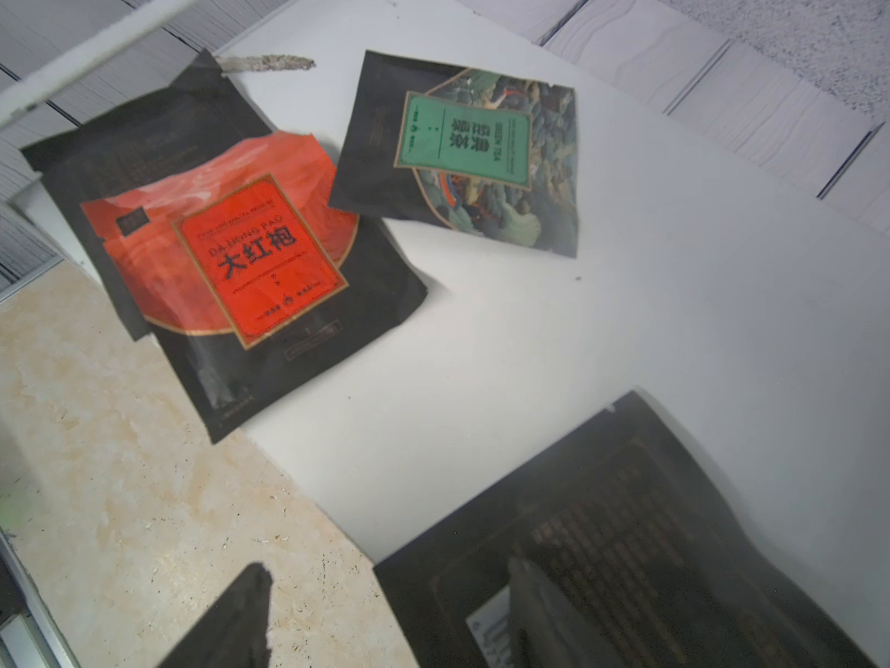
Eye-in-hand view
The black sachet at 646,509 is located 2.7 inches from the end effector's fingertips.
